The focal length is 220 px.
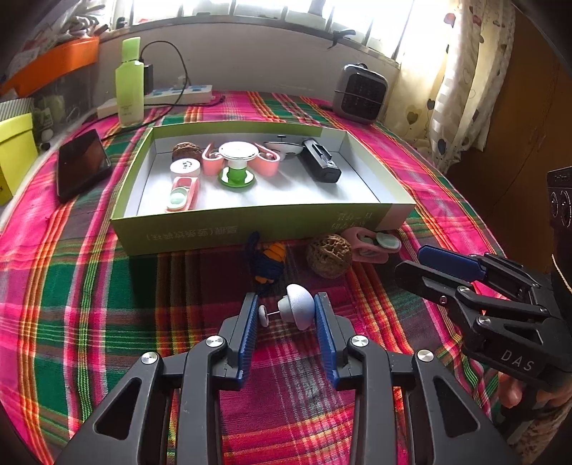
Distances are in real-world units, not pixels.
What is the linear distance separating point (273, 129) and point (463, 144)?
985 millimetres

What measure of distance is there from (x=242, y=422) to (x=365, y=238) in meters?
0.149

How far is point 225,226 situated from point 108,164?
0.599 ft

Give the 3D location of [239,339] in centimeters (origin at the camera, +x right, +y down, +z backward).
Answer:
(-1.8, 3.8, -8.0)

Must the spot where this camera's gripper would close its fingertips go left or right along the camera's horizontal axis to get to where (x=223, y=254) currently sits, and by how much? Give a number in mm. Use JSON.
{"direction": "left", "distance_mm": 43}

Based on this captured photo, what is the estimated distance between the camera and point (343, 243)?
138 mm

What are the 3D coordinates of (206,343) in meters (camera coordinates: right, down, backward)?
(-0.031, 0.039, -0.076)

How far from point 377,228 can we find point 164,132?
239 millimetres

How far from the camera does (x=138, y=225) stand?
0.109 meters

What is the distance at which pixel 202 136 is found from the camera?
21.0 centimetres

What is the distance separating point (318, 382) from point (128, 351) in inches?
4.36

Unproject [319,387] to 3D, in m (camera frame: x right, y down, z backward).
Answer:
(0.018, 0.080, -0.103)

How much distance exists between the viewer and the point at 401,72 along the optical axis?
0.518 meters

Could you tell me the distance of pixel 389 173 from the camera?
8.03 inches

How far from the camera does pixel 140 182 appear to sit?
0.513ft

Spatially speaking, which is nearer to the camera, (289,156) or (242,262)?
(242,262)

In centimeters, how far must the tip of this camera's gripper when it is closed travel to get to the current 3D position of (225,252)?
5.3

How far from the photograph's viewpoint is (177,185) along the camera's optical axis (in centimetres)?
14.9

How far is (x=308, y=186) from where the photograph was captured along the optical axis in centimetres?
21.4

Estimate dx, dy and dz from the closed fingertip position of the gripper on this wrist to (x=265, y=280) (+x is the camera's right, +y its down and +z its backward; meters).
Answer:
(-0.012, -0.012, -0.002)

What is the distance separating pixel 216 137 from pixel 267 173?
0.077 m

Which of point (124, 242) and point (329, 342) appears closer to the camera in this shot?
point (329, 342)

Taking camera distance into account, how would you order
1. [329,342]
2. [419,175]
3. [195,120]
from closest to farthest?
[329,342]
[195,120]
[419,175]

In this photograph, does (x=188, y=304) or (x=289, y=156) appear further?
(x=289, y=156)

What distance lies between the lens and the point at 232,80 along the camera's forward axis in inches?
18.50

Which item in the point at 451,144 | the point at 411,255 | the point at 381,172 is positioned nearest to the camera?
the point at 411,255

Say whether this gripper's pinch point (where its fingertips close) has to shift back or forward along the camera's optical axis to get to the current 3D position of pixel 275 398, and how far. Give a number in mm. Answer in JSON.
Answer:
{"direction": "back", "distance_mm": 34}
